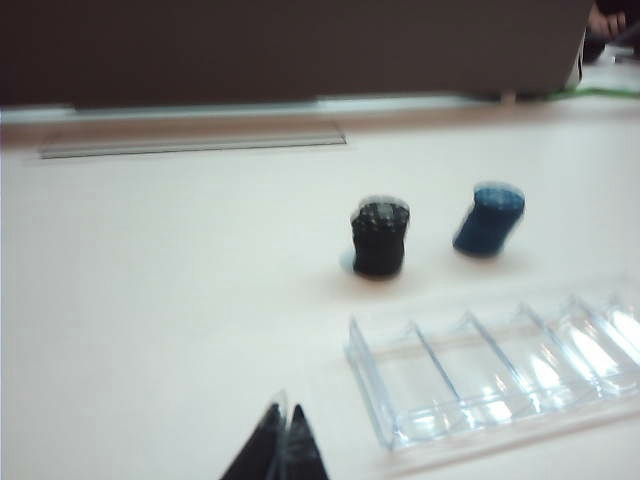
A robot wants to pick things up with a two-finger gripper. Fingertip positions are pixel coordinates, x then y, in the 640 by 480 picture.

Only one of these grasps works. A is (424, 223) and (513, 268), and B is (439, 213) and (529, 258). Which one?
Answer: B

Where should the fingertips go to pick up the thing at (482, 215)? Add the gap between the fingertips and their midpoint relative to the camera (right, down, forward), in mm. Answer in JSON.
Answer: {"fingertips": [[449, 221], [530, 239]], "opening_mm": 65, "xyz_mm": [133, -10, 379]}

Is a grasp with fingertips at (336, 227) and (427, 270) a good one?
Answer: Yes

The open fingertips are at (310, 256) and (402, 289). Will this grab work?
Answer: No

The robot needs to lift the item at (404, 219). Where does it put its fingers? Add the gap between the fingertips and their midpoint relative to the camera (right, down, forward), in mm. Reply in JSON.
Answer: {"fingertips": [[336, 242], [419, 251]], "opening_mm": 64, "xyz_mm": [38, 4, 349]}

